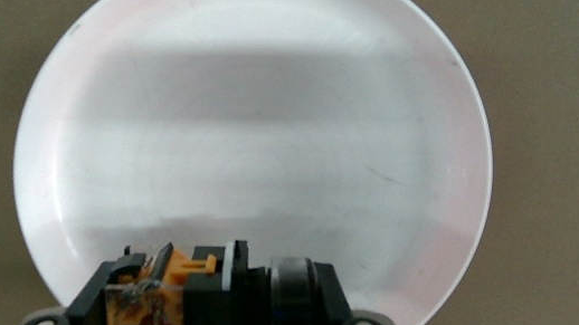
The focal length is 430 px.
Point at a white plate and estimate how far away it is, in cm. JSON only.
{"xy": [264, 96], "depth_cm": 17.5}
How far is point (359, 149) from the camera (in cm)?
18.2
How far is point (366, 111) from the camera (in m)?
0.177
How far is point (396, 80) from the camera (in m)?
0.171
